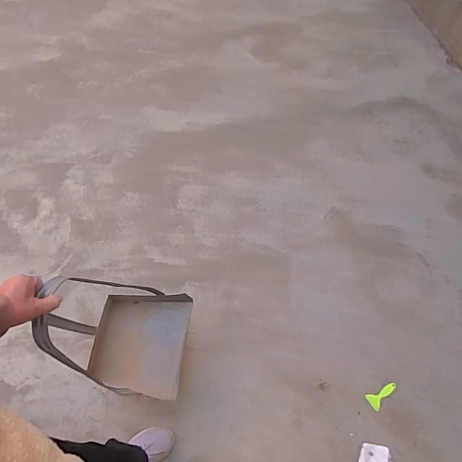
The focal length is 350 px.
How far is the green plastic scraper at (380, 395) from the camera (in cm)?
112.8
